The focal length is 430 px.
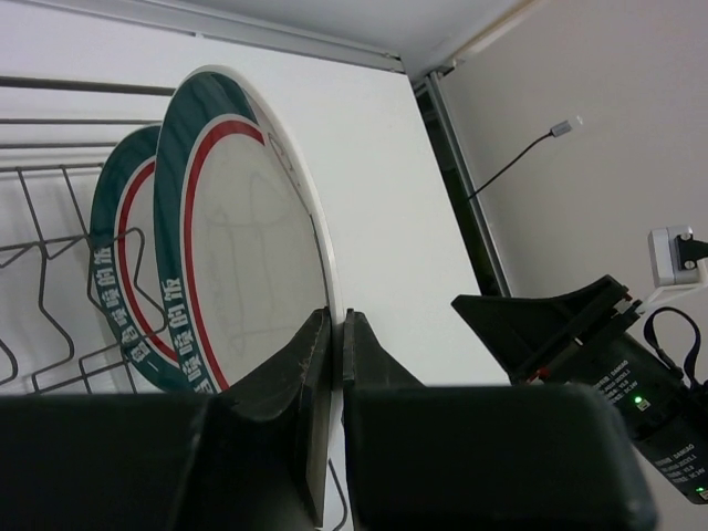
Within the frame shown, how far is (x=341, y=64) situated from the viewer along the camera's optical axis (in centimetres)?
66.0

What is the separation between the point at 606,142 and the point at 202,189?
803mm

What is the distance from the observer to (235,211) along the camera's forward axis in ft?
0.613

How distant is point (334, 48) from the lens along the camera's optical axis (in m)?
0.671

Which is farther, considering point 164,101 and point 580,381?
point 164,101

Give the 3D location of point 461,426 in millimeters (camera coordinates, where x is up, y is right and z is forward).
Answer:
(-12, 8, 32)

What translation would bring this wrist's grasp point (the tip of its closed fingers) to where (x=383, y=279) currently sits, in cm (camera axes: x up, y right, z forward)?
(0.0, 4.2, 45.8)

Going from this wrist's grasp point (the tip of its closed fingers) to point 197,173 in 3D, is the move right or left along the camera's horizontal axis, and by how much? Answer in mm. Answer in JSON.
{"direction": "left", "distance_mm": 67}

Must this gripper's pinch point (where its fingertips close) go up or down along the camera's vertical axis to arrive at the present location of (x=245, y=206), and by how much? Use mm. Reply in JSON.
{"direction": "up", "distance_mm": 43}

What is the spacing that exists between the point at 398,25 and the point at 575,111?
1.194 feet

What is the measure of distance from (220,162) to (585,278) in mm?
835

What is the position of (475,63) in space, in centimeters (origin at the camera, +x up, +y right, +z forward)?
(43.0, 24.8, 91.5)

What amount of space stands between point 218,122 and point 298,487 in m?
0.151

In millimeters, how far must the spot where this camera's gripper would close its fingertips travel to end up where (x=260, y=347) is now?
60

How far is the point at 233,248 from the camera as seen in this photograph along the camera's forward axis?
0.635ft

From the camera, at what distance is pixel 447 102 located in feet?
3.190

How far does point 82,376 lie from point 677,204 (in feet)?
2.843

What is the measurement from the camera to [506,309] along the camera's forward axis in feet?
1.111

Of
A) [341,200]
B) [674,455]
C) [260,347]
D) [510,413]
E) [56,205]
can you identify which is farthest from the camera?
[341,200]

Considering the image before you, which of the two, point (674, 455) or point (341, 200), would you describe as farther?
point (341, 200)

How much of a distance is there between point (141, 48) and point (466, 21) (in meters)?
0.629

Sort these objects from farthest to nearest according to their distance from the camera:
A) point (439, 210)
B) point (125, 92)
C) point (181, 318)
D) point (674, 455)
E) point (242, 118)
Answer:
point (439, 210) → point (125, 92) → point (674, 455) → point (181, 318) → point (242, 118)

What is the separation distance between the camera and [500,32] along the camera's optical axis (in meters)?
0.866

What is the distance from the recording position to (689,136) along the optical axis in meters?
0.693

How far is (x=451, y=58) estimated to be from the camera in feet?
3.082

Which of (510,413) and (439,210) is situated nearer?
(510,413)

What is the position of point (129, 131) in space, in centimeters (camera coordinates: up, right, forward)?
(13.2, -22.3, 42.0)
